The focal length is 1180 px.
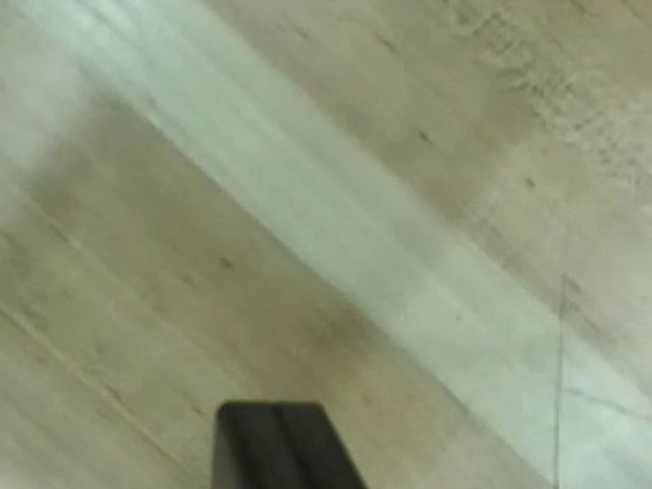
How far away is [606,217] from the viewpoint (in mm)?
266

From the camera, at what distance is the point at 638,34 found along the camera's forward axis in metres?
0.261

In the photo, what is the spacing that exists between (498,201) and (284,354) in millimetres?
56

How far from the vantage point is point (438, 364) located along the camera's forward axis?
27.0 cm

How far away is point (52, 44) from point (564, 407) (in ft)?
0.451

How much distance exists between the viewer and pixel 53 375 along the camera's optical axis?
270 mm

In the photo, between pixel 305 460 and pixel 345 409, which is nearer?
pixel 305 460

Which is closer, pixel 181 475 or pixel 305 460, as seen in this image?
pixel 305 460

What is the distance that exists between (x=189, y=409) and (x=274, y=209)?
1.96 inches

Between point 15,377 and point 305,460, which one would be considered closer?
point 305,460

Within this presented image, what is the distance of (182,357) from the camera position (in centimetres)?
26.9

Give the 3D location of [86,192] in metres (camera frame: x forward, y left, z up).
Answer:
(0.264, 0.054, 0.012)

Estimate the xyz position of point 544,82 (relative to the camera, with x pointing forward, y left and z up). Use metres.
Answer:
(0.262, -0.043, 0.033)

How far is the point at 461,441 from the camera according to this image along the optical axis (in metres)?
0.272

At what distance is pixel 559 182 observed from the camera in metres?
0.265

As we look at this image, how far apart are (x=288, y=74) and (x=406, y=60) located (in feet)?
0.080

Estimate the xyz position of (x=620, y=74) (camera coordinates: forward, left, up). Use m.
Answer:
(0.262, -0.058, 0.034)

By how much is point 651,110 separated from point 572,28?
0.91 inches

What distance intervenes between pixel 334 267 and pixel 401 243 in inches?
0.60

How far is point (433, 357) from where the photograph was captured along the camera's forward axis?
27.0 centimetres

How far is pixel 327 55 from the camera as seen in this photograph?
0.261 metres
